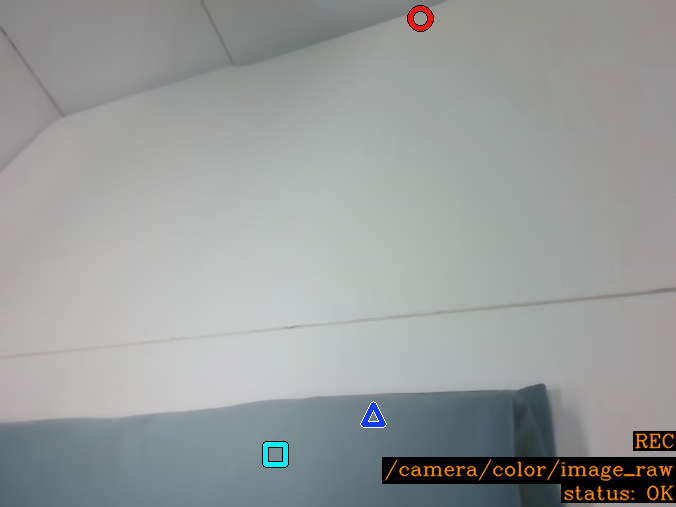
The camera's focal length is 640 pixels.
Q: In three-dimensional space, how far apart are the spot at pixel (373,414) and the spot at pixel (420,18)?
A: 67.1 centimeters
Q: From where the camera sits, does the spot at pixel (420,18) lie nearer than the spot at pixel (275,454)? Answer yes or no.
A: no
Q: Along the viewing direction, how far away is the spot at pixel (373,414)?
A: 35.0 centimeters
